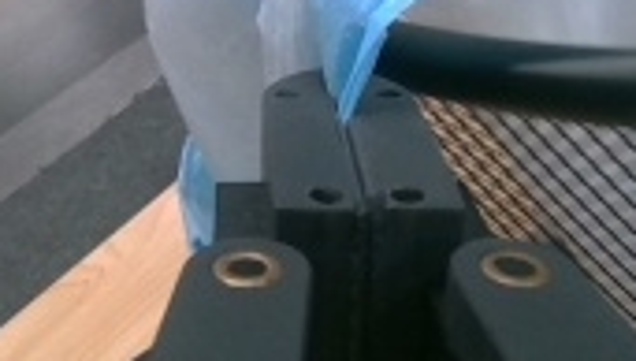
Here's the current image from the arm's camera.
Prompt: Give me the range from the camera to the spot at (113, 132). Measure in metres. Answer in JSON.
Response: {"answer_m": 1.57}

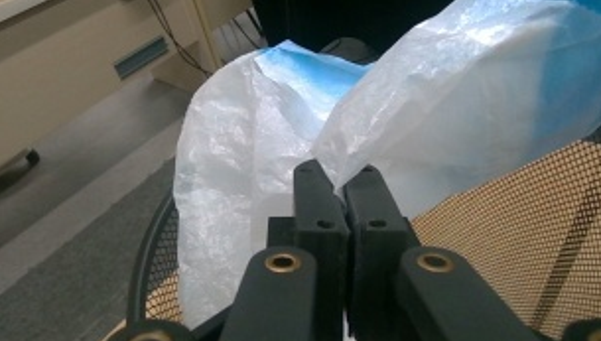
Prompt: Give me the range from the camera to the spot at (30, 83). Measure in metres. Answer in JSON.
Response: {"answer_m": 1.23}

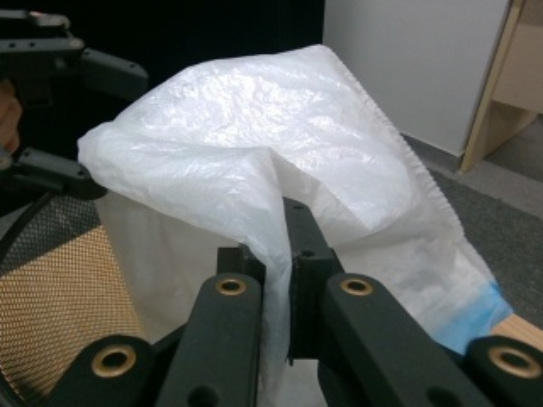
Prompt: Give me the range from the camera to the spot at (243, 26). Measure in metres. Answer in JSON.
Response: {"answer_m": 1.51}

